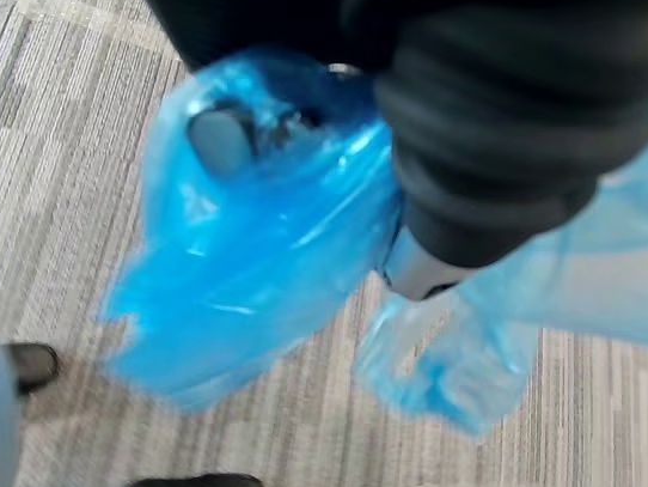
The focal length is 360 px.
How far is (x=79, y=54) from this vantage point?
0.572m

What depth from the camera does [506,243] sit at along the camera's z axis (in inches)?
2.92

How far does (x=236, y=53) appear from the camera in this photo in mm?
76

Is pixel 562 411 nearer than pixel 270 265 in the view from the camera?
No

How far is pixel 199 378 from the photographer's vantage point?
185 millimetres

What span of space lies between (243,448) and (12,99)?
593 millimetres

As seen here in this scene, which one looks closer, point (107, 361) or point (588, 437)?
point (107, 361)

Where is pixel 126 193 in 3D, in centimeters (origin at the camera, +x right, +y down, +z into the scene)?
(-29.1, -7.3, 55.2)

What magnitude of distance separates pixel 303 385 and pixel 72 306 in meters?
0.350

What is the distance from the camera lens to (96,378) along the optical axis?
1.648 ft

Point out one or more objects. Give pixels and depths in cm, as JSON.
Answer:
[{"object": "blue bag", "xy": [248, 253], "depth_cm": 8.8}]

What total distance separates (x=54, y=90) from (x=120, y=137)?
105 millimetres

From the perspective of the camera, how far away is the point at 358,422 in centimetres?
59.4

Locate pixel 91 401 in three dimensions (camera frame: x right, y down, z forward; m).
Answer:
(-0.316, 0.215, 0.495)

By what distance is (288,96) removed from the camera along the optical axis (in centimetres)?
7.8

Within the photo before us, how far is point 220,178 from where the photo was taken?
84mm

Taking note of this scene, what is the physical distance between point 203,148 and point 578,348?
1.041 meters

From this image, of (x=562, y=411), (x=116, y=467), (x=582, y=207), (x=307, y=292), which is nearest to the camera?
(x=582, y=207)
